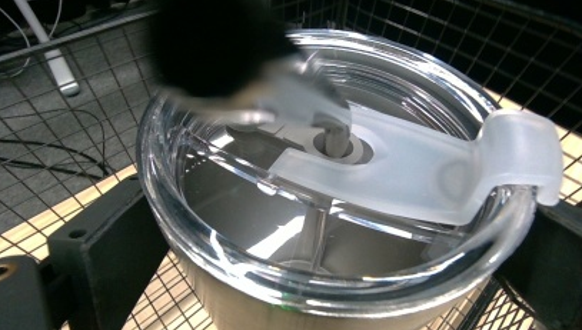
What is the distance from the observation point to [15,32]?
4.751 ft

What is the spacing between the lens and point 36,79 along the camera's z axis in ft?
4.428

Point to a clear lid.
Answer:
(388, 165)

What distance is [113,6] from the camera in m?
1.695

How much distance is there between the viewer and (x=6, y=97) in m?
1.258

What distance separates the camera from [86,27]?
1576 mm

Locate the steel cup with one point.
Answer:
(302, 309)
